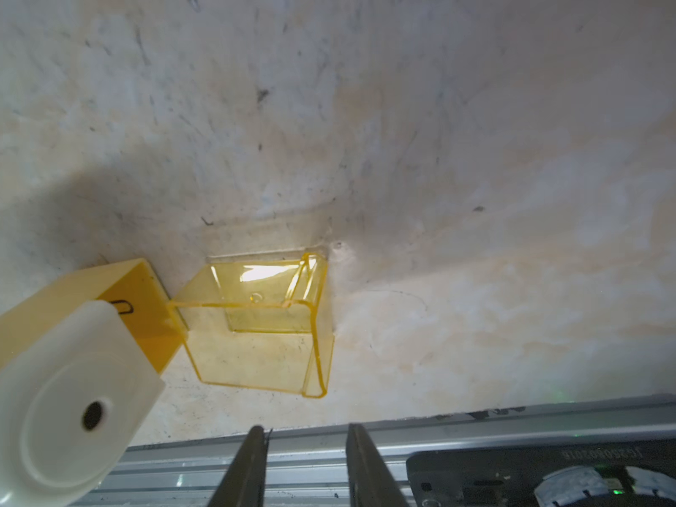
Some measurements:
Horizontally, the translucent yellow tray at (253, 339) is offset from the gripper to the left.
Measured along the approach axis, the fingertips are short of the translucent yellow tray by 5cm.
